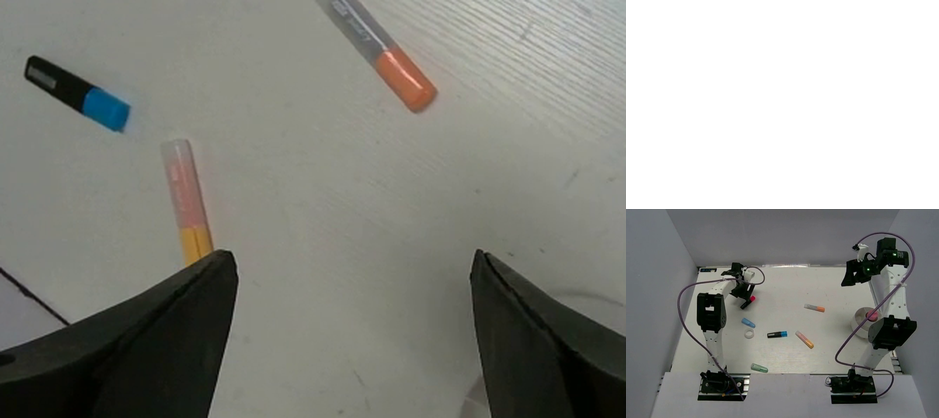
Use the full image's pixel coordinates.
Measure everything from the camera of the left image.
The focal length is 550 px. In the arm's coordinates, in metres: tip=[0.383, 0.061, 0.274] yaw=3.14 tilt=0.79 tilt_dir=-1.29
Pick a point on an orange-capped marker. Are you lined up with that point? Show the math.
Orange-capped marker: pixel (377, 44)
Where the gripper would land if lowered vertically: (467, 178)
Offset right in the image ≈ -0.064 m
Offset up in the image ≈ 0.095 m
Image right, in the arm's axes = (cos(yaw), sin(yaw)) = (cos(3.14), sin(3.14)) = (-1.000, 0.002)
Image up, in the arm's axes = (-sin(yaw), cos(yaw)) = (-0.002, -1.000)
Move = offset right × image right + offset up × image up = -0.064 × (-1.000, 0.002) + 0.095 × (-0.002, -1.000) = (0.064, -0.095) m
New position = tip + move = (0.383, 0.061) + (0.064, -0.095) = (0.447, -0.034) m
Distance to move = √(0.064² + (-0.095)²) = 0.115 m
Lined up (within 0.02 m)? 0.115 ≥ 0.02, so no
